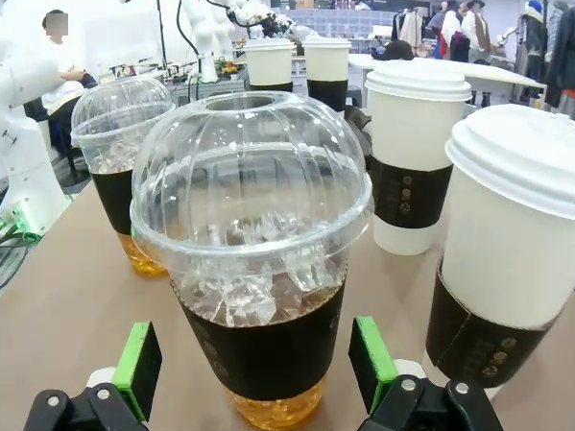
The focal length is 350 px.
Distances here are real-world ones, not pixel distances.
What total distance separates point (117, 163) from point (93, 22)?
8.032ft

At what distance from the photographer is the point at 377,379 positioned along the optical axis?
0.09 m

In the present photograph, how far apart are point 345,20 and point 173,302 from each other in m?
6.73

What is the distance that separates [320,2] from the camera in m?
5.58

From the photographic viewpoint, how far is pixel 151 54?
2.16 m

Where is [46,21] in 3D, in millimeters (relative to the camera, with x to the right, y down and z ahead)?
(-1861, -1502, 1906)

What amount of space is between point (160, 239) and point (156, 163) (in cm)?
2.5

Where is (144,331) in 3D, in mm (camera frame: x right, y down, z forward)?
(-51, 41, 111)

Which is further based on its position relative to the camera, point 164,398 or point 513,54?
point 513,54

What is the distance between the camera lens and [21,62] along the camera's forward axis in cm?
50.6

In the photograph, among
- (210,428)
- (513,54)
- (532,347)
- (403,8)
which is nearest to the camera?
(532,347)

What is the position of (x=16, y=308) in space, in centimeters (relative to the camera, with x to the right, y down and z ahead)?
(-27.6, 9.3, 26.7)

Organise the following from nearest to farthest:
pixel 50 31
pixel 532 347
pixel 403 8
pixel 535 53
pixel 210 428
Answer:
1. pixel 532 347
2. pixel 210 428
3. pixel 50 31
4. pixel 535 53
5. pixel 403 8

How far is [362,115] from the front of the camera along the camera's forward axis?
650 millimetres

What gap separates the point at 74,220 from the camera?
0.41 m

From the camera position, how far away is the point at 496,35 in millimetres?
4340

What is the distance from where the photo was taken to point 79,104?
230 mm

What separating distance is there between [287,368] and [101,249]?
305 millimetres

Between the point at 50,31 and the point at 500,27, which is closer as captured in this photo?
the point at 50,31

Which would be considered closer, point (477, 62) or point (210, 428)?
point (210, 428)

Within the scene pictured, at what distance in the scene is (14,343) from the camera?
0.754 ft

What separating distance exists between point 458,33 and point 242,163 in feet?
18.71

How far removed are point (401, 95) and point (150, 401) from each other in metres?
0.24
